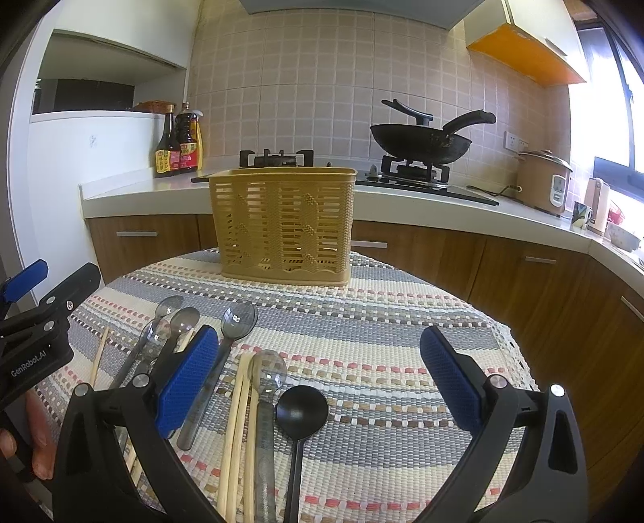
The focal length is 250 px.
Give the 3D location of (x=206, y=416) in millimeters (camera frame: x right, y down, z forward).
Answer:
(-89, 120, 150)

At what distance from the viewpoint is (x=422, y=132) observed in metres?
0.516

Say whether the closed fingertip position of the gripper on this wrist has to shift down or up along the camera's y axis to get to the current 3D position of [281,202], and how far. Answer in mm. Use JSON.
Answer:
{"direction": "up", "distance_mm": 105}

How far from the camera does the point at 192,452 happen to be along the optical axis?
0.119m

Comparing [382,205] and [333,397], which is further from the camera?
[382,205]

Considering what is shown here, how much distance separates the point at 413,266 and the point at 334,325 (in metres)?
0.277

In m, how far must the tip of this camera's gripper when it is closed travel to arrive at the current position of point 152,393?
0.091

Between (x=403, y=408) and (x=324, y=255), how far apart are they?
20.0cm

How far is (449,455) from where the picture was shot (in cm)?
11.9

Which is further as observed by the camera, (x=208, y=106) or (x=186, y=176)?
(x=208, y=106)

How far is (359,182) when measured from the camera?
0.481m

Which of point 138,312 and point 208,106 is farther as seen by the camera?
point 208,106

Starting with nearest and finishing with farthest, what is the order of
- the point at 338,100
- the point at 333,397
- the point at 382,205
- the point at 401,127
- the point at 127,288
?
the point at 333,397 → the point at 127,288 → the point at 382,205 → the point at 401,127 → the point at 338,100

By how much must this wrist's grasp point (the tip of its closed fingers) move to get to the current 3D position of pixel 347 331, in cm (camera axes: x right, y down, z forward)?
(2.6, 3.5, 11.9)

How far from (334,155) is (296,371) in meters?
0.888

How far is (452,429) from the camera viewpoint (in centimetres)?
13.9

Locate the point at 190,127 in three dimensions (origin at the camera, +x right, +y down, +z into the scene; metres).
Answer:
(-0.506, -0.522, 0.756)

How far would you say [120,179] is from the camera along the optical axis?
1.829ft

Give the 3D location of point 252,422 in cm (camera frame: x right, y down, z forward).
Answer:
(-5.0, 11.8, 14.9)

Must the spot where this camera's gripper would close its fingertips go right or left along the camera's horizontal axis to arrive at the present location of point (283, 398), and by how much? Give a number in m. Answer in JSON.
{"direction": "left", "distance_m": 0.029}

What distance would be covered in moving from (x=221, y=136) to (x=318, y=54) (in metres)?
0.532

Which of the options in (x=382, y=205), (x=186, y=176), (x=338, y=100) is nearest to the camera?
(x=382, y=205)

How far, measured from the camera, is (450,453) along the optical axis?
4.75 inches

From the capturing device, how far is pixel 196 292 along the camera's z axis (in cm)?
30.1

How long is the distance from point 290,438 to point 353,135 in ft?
3.208

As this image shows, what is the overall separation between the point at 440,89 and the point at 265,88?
728 mm

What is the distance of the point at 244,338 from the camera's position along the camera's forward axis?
0.234m
